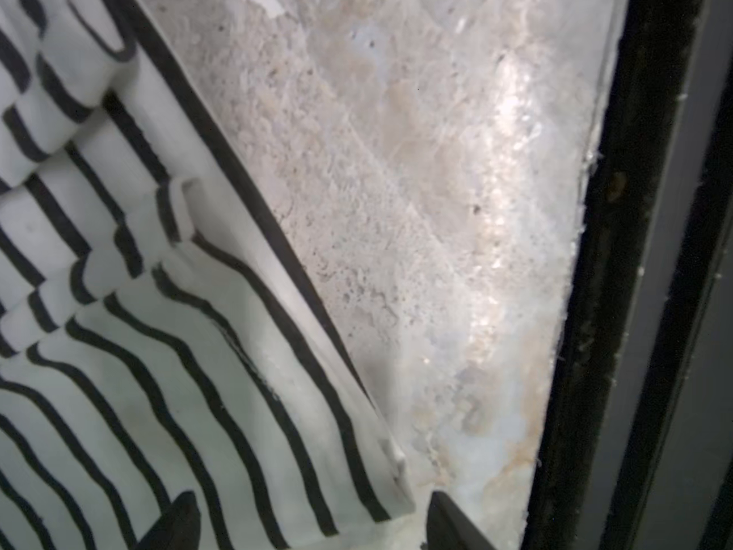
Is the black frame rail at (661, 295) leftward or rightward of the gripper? Confirmed: right.
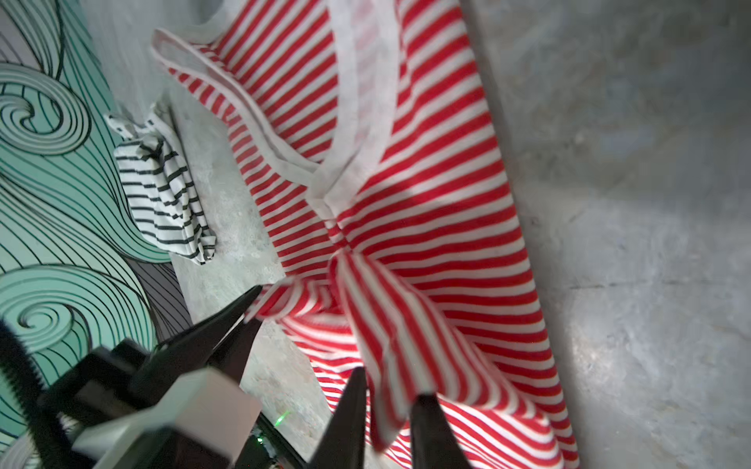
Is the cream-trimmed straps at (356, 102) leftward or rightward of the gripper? Confirmed: left.
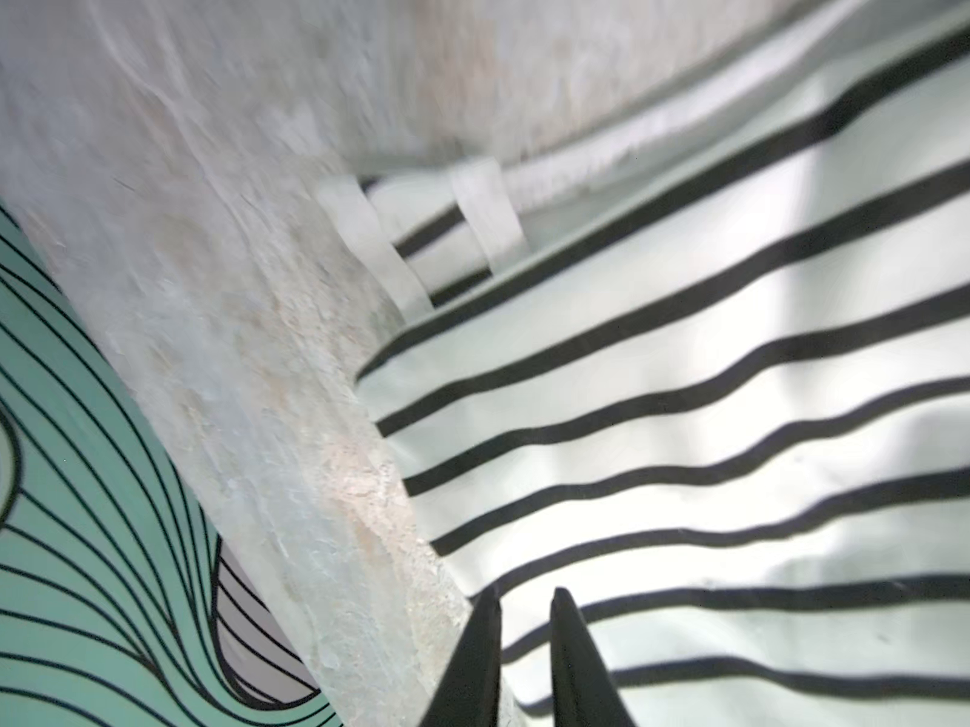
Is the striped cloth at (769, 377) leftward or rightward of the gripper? Confirmed: right.
